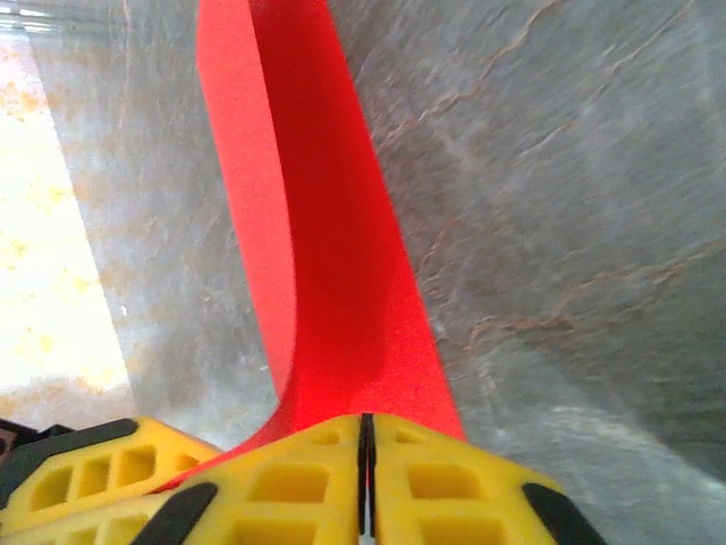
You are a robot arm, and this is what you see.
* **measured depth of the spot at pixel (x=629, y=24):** 7 centimeters
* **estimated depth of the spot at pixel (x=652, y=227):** 8 centimeters
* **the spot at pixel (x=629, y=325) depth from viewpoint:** 8 centimeters
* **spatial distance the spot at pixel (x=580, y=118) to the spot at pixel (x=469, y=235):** 4 centimeters
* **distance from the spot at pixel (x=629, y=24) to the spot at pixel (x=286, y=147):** 11 centimeters
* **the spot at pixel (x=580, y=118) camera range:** 8 centimeters
